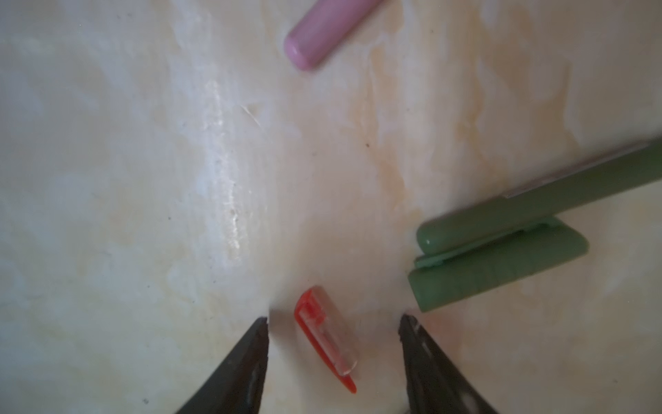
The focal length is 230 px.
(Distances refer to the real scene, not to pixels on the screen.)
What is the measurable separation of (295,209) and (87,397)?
5.64 inches

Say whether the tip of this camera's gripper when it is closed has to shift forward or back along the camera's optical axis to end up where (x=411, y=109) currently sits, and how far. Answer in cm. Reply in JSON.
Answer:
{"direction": "back", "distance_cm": 1.8}

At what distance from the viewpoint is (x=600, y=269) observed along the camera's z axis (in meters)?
0.090

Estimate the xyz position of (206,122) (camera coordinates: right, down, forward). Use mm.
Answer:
(-44, -24, 79)

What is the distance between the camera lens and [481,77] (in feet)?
0.240

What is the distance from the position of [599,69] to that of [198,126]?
13.0 cm

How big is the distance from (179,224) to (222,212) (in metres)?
0.018

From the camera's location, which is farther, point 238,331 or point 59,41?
point 238,331

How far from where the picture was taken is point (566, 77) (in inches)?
2.85

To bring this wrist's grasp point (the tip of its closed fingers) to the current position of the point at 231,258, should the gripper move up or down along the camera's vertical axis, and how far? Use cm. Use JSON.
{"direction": "up", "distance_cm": 2.7}

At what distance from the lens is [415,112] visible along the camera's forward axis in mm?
76

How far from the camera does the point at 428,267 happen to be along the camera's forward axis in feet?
0.281

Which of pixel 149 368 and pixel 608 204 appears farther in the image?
pixel 149 368

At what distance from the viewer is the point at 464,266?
0.263 feet

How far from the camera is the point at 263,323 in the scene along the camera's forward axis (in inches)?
3.46

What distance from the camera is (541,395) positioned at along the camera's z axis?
107mm

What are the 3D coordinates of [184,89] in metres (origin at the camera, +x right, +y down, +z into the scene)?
(-0.050, -0.033, 0.076)

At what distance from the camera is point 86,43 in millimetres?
74

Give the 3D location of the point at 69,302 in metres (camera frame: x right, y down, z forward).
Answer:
(-0.115, 0.043, 0.100)

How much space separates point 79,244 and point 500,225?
158 millimetres

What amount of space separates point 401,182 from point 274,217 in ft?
0.158

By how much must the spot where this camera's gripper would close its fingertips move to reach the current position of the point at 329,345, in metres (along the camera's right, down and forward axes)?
(-0.001, 0.010, 0.005)

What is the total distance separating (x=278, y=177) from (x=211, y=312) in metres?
0.065

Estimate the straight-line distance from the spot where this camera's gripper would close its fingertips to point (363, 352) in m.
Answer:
0.022
